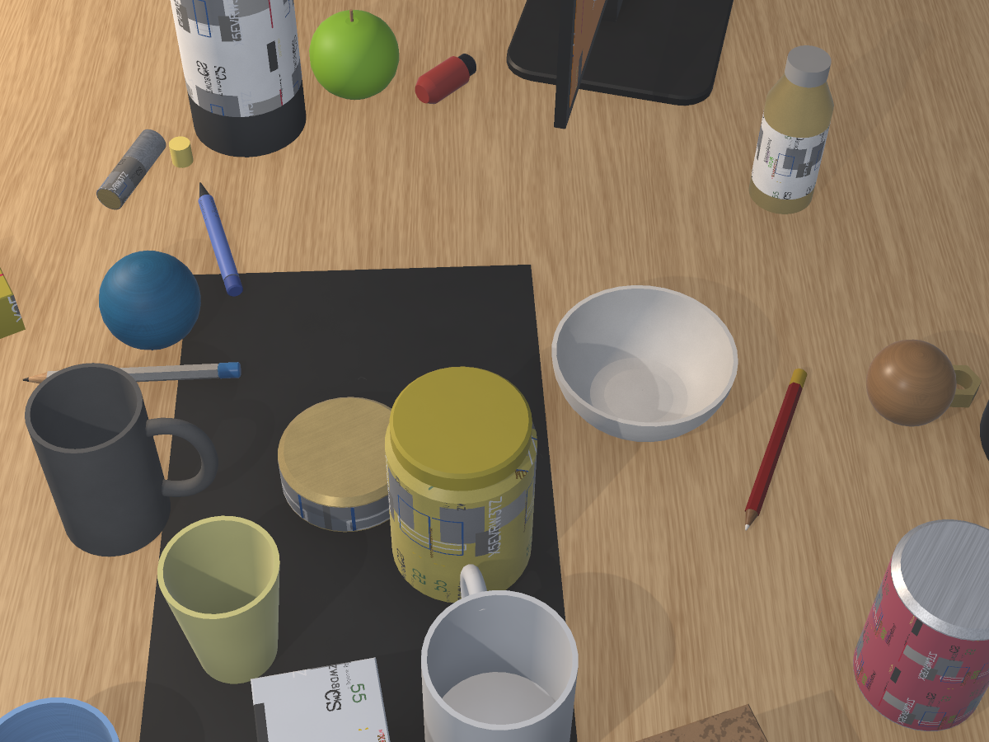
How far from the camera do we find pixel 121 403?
2.907ft

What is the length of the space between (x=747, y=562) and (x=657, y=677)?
3.91 inches

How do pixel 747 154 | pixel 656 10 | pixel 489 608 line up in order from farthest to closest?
pixel 656 10, pixel 747 154, pixel 489 608

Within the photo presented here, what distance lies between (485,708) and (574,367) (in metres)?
0.251

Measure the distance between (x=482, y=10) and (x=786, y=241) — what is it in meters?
0.354

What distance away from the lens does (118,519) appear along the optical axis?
877 millimetres

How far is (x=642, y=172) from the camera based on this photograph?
113.5 centimetres

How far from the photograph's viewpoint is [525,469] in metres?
0.814

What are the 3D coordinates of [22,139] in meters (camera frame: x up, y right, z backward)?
(0.179, -0.366, -1.150)

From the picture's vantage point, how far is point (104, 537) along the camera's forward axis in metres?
0.887

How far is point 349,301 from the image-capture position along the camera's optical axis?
1.042 m

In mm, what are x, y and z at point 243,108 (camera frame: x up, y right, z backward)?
(195, -187, -1104)

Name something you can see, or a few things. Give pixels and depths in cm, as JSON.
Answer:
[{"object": "jar", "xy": [461, 480], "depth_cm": 78.9}, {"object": "cup", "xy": [223, 583], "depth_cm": 85.1}]

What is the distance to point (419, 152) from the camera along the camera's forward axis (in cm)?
114.6

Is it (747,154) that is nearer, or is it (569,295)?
(569,295)

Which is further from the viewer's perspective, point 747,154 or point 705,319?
point 747,154

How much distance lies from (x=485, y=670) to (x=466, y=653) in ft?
0.096

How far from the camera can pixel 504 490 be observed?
80.5 cm
